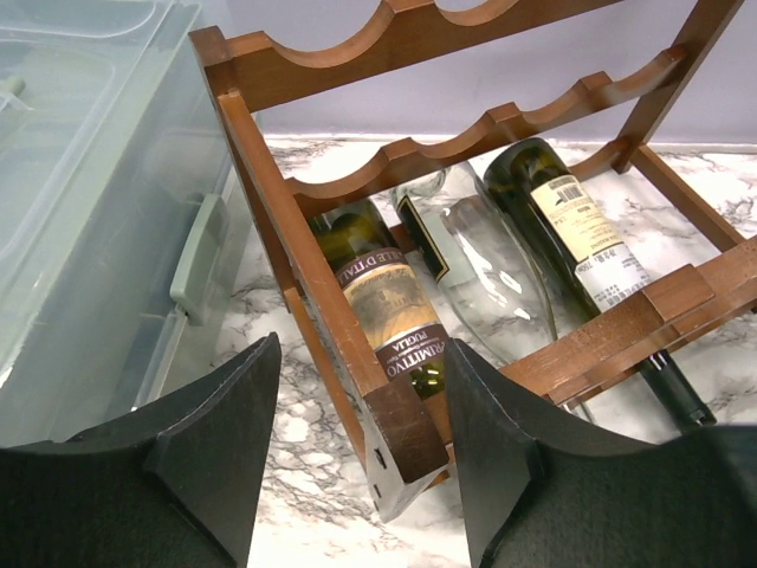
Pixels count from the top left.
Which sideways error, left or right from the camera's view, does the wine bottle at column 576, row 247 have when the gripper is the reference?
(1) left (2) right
(2) right
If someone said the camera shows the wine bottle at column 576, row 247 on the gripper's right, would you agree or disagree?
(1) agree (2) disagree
(1) agree
